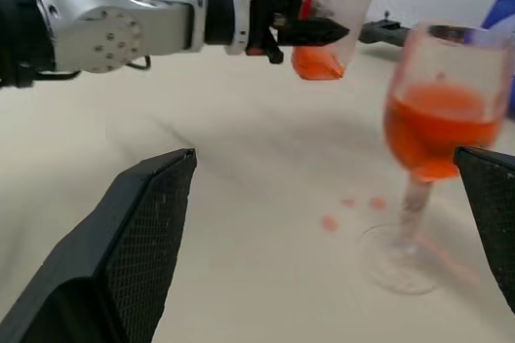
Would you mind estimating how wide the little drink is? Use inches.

2.1 in.

